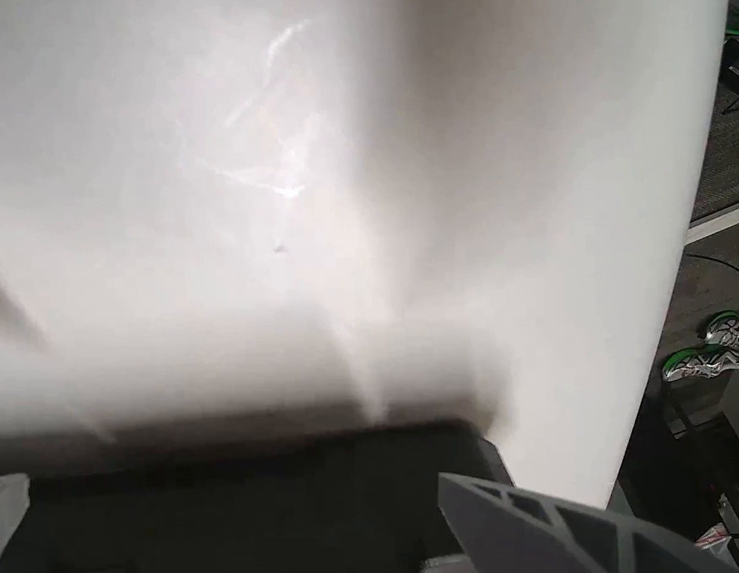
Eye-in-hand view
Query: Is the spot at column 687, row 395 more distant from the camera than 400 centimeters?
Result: nope
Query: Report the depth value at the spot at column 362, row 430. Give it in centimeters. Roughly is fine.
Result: about 20 centimeters
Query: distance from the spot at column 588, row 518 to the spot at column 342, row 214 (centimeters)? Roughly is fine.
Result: about 7 centimeters
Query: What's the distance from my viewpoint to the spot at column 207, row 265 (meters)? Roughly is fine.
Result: about 0.13 meters
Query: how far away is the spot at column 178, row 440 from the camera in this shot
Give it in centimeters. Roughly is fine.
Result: about 18 centimeters
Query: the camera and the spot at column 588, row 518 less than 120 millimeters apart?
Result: yep
